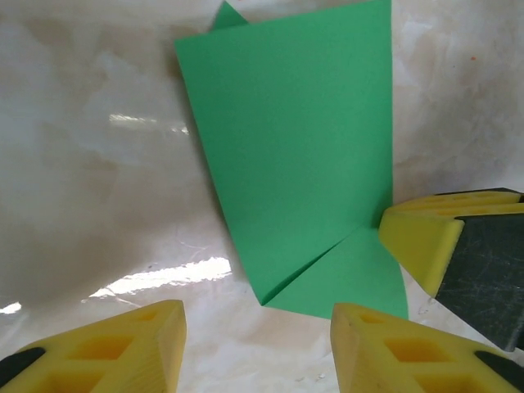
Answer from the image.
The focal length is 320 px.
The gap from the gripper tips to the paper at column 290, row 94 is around 80 millimetres.
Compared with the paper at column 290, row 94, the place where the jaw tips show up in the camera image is lower.
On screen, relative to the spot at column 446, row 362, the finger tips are higher.
